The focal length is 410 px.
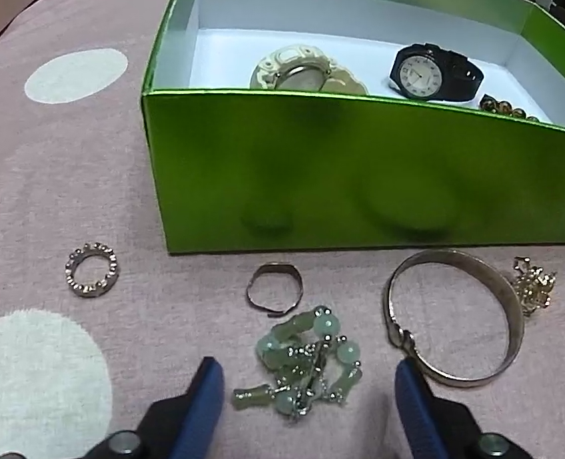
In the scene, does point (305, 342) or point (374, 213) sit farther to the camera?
point (374, 213)

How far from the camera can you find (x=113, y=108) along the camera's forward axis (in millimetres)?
210

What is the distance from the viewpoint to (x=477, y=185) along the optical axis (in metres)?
0.14

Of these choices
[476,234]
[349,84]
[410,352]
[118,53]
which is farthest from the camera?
[118,53]

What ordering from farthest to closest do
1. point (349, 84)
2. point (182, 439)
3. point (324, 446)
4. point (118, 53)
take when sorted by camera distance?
point (118, 53) → point (349, 84) → point (324, 446) → point (182, 439)

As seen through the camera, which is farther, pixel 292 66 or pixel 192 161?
pixel 292 66

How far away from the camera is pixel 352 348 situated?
13.6 centimetres

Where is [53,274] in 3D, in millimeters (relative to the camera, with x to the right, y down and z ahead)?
(-91, 16, 144)

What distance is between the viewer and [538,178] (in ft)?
0.45

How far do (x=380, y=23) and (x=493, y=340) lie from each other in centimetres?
24.7

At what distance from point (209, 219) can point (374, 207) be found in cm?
5.9

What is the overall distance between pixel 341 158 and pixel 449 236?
71 millimetres

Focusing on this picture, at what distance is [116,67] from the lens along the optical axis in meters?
0.24

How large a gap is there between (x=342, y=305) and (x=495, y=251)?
0.09m

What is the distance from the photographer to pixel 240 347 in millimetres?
136

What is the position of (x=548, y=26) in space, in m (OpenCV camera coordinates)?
(0.210, -0.170, 0.250)

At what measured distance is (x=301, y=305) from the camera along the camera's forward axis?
148mm

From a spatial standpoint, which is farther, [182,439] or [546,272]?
[546,272]

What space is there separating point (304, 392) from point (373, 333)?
38 millimetres

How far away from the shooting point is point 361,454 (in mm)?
116

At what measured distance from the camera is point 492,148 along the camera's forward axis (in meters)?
0.12

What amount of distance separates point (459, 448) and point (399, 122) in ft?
0.29

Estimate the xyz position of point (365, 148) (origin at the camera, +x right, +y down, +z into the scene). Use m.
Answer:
(0.025, -0.025, 0.122)
